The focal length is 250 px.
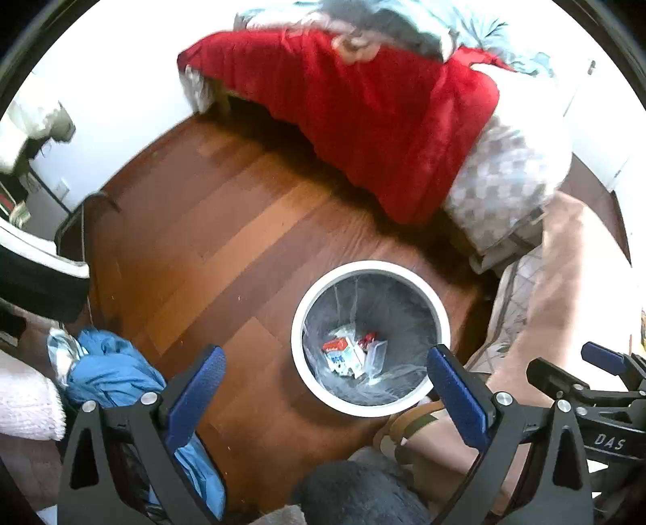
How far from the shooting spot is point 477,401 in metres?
0.065

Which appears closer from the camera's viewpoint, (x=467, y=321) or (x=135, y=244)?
(x=467, y=321)

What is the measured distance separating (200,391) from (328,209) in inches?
29.66

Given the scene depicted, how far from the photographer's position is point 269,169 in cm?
87.5

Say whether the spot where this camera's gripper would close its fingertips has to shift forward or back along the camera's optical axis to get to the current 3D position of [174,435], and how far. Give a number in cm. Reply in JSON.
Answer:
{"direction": "back", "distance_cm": 7.3}

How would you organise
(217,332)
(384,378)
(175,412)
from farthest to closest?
1. (217,332)
2. (384,378)
3. (175,412)

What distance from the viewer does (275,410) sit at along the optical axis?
1.782 ft

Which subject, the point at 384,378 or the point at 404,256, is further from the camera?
the point at 404,256

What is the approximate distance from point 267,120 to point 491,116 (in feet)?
3.383

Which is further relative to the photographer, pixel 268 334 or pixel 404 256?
pixel 404 256

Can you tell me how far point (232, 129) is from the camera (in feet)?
3.332

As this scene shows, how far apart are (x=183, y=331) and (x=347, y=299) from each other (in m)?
0.488

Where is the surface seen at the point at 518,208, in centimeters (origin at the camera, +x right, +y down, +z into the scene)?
(40.5, -13.7, 39.1)

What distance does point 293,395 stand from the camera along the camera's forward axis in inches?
22.03

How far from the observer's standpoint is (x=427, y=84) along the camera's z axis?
0.369 metres

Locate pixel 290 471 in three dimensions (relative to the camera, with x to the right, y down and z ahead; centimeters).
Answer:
(-8.7, 49.9, 47.2)

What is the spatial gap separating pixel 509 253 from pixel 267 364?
706 mm

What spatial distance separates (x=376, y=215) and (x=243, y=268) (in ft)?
1.477

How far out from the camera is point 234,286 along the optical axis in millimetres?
680

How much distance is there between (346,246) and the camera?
2.399 feet

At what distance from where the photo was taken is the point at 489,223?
464mm

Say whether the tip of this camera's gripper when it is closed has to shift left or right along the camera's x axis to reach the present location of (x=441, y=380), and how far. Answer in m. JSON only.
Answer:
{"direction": "right", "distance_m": 0.051}

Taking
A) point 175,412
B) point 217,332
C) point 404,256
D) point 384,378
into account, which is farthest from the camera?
point 404,256

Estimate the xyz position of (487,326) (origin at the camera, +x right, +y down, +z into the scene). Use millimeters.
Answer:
(490, 160, 619)

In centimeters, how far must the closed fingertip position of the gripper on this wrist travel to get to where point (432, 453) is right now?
21.7

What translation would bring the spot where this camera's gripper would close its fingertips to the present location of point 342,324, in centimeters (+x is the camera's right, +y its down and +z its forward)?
(4.4, 9.3, 47.7)

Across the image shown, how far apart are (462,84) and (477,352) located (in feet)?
1.830
